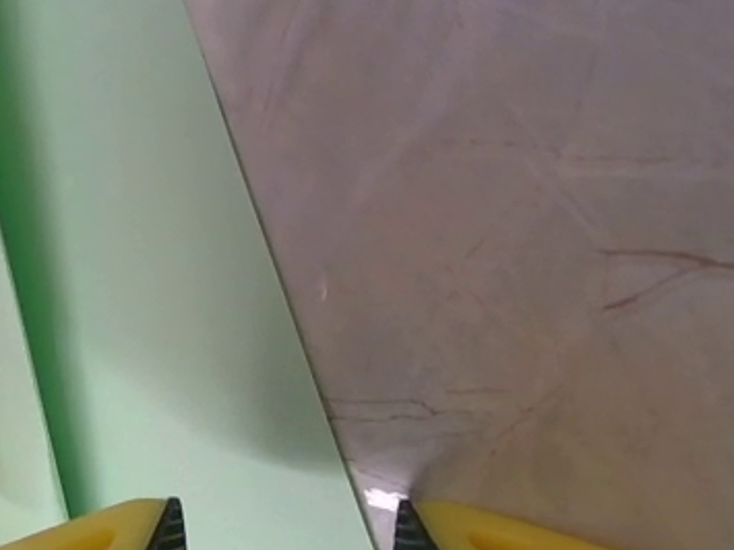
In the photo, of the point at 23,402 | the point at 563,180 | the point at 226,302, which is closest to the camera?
the point at 563,180

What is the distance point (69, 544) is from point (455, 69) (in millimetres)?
56

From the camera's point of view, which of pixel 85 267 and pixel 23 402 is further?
pixel 23 402

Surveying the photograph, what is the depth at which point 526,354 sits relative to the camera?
2.96 inches

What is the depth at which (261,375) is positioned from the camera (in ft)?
0.313

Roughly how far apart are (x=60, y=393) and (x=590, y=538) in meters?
0.079

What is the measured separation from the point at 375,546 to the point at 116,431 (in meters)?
0.043

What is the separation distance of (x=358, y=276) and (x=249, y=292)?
0.015 m

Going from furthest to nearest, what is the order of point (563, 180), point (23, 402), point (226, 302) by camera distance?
1. point (23, 402)
2. point (226, 302)
3. point (563, 180)

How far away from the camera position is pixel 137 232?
0.310 feet

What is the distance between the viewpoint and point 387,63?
2.66 inches

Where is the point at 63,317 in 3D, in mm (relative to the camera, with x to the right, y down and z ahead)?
(-43, 6, 111)

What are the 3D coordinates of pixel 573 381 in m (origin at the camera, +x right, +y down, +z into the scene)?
(0.018, 0.009, 0.074)

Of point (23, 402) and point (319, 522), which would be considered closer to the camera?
point (319, 522)

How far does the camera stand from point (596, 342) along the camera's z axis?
0.071 metres

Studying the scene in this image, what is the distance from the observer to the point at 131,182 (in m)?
0.091

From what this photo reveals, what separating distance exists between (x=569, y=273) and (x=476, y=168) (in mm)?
12

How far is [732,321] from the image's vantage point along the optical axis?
6.4 cm

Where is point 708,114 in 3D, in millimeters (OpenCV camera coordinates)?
(23, -11, 58)

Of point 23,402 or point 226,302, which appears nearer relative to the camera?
point 226,302

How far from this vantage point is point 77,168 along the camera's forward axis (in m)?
0.094

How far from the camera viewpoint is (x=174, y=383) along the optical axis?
10.5cm

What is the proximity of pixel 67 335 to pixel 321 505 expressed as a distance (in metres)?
0.043
